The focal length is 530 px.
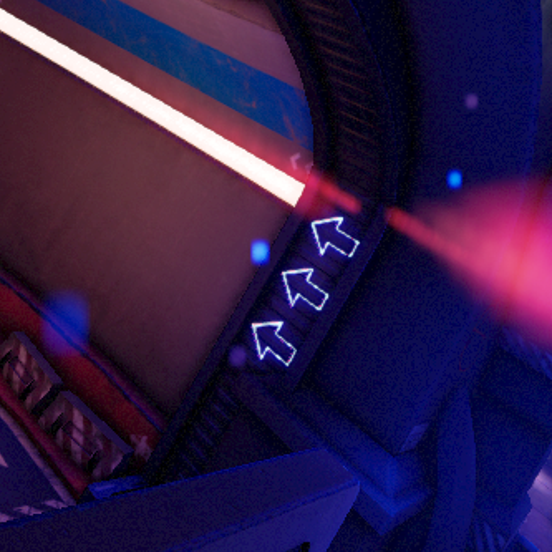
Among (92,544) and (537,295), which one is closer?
(92,544)

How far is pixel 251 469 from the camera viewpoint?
7.68 ft

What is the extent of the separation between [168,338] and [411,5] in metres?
11.0

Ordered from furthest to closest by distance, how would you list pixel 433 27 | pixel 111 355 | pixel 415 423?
pixel 111 355
pixel 415 423
pixel 433 27

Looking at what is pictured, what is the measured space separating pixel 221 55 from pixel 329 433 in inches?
380

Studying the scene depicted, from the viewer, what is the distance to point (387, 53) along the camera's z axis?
8.40m

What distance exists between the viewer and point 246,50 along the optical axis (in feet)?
41.6

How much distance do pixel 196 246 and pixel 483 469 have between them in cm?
960

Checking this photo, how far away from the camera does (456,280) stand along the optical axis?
34.8 ft

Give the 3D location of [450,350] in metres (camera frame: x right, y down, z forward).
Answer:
(3.55, 1.48, 10.49)

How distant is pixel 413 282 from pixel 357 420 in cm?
311

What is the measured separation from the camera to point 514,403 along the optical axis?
12.7 metres

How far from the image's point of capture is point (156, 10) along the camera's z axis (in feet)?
47.1

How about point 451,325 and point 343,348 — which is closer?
point 451,325

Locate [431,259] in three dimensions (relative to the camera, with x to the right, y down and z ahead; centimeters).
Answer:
(337, -37, 1099)

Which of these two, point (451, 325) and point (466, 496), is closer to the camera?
point (451, 325)

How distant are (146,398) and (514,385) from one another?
9655mm

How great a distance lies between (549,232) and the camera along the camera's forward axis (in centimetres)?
996

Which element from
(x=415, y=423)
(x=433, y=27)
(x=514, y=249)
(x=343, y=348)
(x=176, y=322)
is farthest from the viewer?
(x=176, y=322)

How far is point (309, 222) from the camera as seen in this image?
1294 centimetres

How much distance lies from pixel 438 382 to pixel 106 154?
12395mm

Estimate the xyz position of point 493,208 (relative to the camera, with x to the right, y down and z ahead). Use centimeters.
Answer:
(420, -131, 958)

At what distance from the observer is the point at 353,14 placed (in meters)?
7.56
